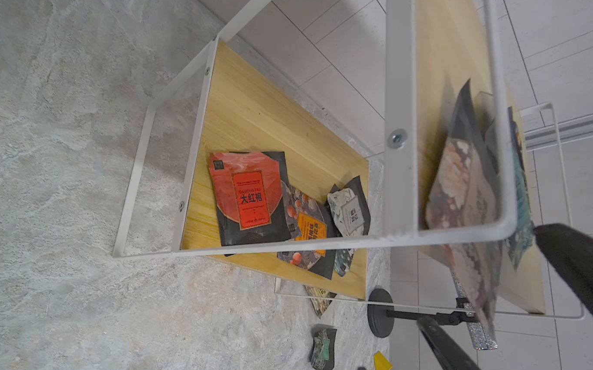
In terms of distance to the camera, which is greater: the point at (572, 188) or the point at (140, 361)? point at (572, 188)
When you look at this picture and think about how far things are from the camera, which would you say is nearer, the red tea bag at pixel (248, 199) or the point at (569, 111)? red tea bag at pixel (248, 199)
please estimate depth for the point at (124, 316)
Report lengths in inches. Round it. 12
